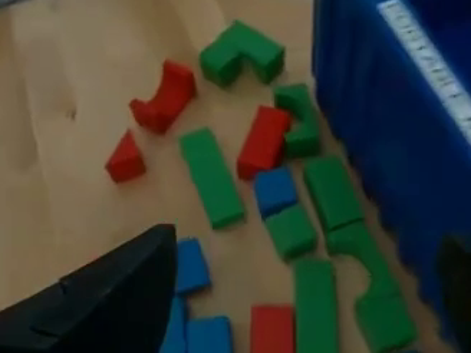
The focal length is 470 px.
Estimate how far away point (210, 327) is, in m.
0.320
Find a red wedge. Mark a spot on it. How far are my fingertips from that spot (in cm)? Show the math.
Where the fingertips would meet: pixel (307, 247), depth ≈ 10.9 cm
Red wedge: pixel (125, 159), depth ≈ 38.7 cm
Forward = object depth − fingertip depth = 38.7 − 10.9 = 27.8 cm
Right of the fingertips ≈ -12.4 cm
Down from the fingertips ≈ -2.5 cm
Total distance = √(forward² + right² + down²) = √(27.8² + (-12.4)² + (-2.5)²) = 30.5 cm
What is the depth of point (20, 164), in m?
0.419
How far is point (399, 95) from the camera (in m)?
0.255
